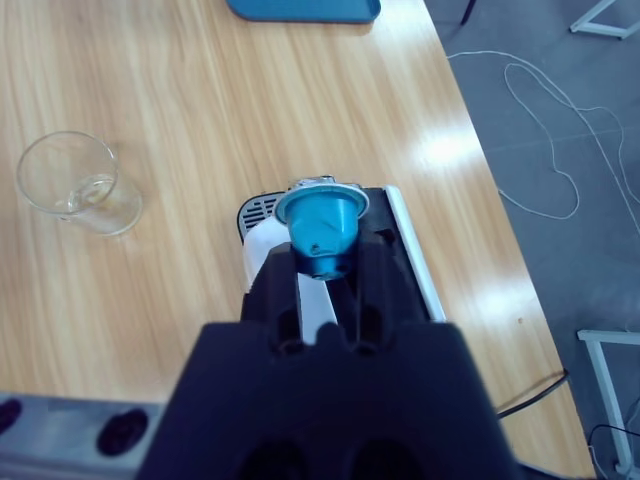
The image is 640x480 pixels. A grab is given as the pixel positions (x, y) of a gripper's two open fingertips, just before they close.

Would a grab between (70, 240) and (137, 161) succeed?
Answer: Yes

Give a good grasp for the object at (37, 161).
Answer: [[32, 215], [118, 149]]

